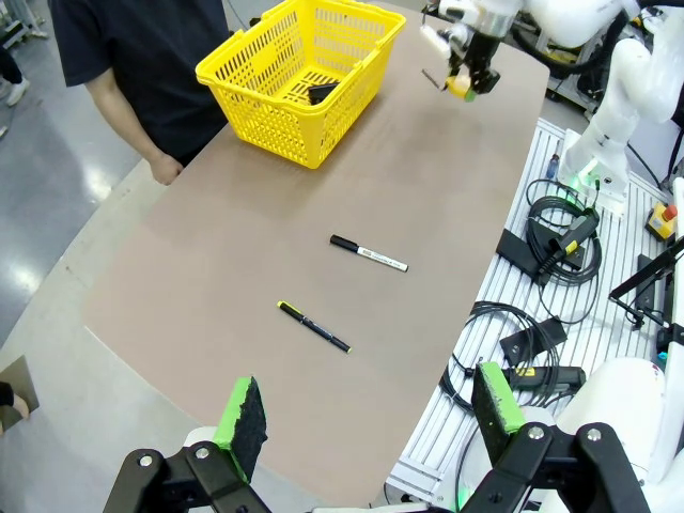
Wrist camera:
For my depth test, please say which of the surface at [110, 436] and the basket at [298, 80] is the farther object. The surface at [110, 436]
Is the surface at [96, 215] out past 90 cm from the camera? Yes
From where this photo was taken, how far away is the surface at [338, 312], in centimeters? 59.8 cm
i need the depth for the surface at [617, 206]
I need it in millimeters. 838 mm
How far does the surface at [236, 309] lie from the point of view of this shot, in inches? 23.5 in
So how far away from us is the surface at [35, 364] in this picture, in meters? 1.373 m
